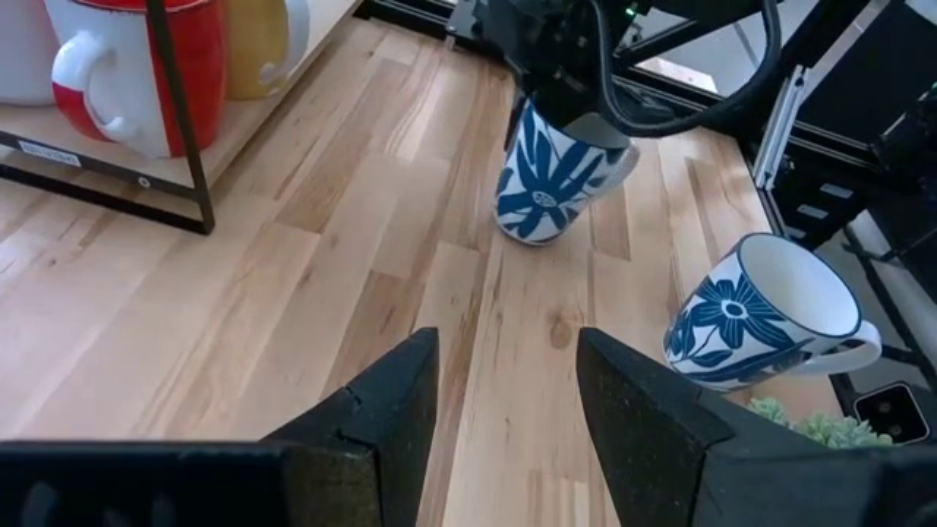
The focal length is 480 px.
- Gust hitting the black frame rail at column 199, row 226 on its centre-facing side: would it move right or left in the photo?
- left
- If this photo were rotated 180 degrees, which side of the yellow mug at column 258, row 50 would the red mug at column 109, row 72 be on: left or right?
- right
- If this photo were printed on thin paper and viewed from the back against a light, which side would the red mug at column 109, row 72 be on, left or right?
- right
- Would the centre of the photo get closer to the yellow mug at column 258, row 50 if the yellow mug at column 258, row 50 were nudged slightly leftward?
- no
